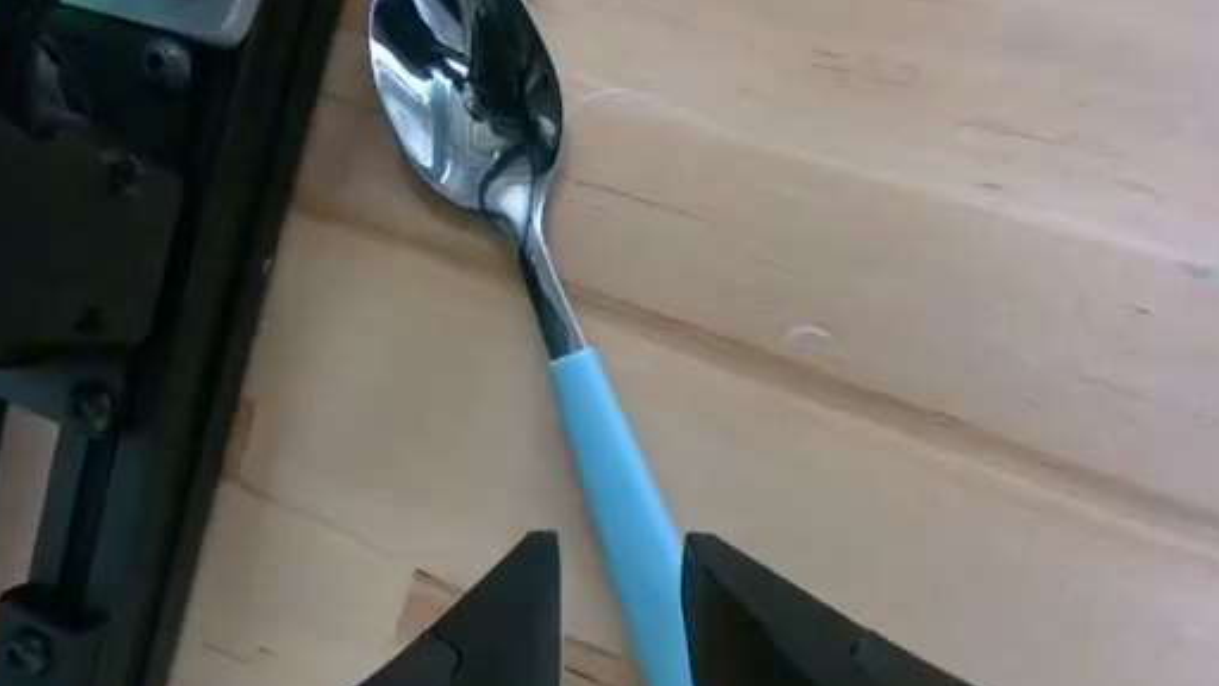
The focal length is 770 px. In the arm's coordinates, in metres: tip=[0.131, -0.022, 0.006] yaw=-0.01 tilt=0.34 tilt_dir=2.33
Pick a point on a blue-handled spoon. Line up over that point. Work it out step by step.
Blue-handled spoon: pixel (603, 458)
Going straight down, the gripper lands at: (638, 536)
Gap right in the picture: about -0.006 m
Gap up in the picture: about 0.012 m
Picture right, in the arm's axes = (cos(yaw), sin(yaw)) = (cos(-0.01), sin(-0.01)) = (1.000, -0.010)
Picture up, in the arm's axes = (-sin(yaw), cos(yaw)) = (0.010, 1.000)
Move = gap right * picture right + gap up * picture up = -0.006 * (1.000, -0.010) + 0.012 * (0.010, 1.000) = (-0.006, 0.012) m
Target = tip + move = (0.131, -0.022) + (-0.006, 0.012) = (0.125, -0.010) m
Length of the move = sqrt((-0.006)^2 + 0.012^2) = 0.013 m
Lined up before the move (within 0.02 m)? 0.013 < 0.02, so yes
